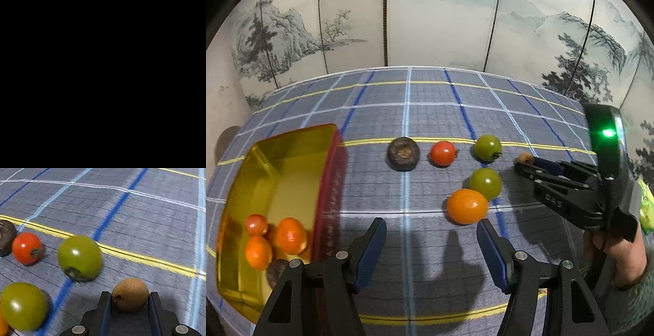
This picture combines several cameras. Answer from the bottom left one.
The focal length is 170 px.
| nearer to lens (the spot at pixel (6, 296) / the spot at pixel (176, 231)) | The spot at pixel (6, 296). |
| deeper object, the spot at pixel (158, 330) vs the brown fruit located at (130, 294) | The brown fruit located at (130, 294). |
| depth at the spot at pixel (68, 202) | 22.6 cm. |
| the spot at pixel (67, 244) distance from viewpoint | 12.8 cm. |
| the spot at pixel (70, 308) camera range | 12.9 cm. |
